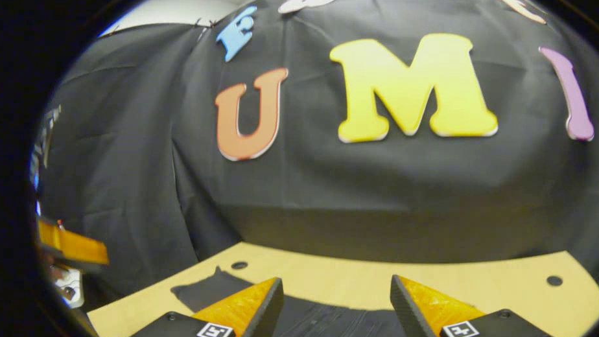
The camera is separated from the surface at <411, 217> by 46.9 centimeters.
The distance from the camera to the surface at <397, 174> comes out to 46.4 centimeters.
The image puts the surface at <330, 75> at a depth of 54.3 centimeters.
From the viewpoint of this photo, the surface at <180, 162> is 83.0 centimeters away.
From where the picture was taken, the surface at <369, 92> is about 48.1 centimeters away.
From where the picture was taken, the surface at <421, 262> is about 48.4 centimeters away.
